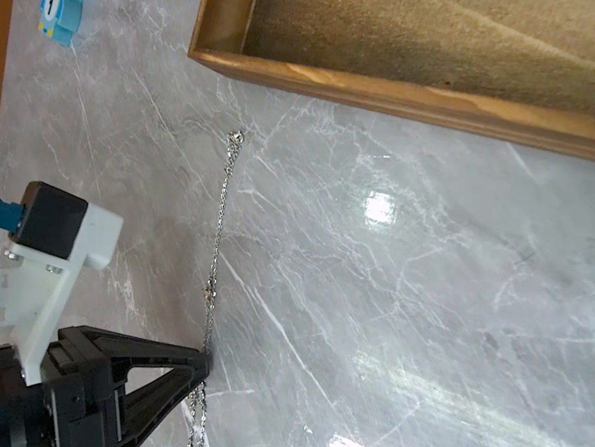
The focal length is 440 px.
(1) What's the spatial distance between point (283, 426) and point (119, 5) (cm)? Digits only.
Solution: 36.8
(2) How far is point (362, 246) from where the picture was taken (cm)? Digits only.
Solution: 23.6
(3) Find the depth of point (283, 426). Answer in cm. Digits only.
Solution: 25.3
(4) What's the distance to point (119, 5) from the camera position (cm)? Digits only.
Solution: 41.0
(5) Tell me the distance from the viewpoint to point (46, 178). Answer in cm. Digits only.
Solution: 47.2
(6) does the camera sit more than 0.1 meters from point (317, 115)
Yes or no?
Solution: yes
